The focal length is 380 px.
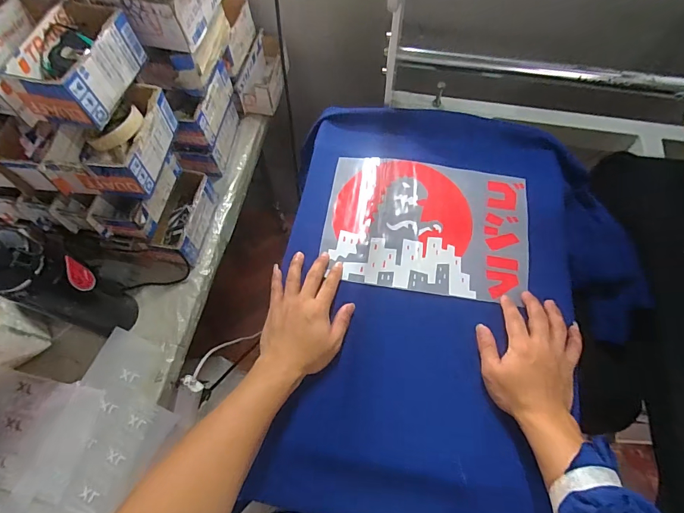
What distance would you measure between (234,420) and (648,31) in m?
1.004

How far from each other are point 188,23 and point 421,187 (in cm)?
42.7

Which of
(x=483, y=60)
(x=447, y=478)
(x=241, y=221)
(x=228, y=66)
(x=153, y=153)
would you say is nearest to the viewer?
(x=447, y=478)

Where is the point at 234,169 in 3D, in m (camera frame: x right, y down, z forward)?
(-0.227, -0.184, 0.794)

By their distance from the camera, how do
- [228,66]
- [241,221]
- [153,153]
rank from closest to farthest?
[153,153] < [228,66] < [241,221]

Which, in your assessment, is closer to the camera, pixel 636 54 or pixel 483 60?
pixel 483 60

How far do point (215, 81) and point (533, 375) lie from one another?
69.6 centimetres

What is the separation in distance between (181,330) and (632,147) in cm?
99.1

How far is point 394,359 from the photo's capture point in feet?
1.623

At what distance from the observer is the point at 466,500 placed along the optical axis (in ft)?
1.397

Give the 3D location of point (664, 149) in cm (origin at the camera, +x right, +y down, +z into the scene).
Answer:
(67.7, -22.6, 78.9)

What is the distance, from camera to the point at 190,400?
689 mm

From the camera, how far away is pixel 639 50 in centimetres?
76.3

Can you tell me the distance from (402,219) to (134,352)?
489mm

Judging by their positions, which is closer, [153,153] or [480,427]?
[480,427]

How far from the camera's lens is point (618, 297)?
1.786 feet

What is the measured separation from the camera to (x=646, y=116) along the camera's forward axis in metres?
0.806

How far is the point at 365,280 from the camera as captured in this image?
1.767ft

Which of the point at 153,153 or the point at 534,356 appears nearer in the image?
the point at 534,356

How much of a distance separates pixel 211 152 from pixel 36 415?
20.41 inches

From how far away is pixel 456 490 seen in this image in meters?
0.433

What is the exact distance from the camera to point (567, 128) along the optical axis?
0.836 meters

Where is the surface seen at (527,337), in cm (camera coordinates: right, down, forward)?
(22.7, 9.9, 46.1)
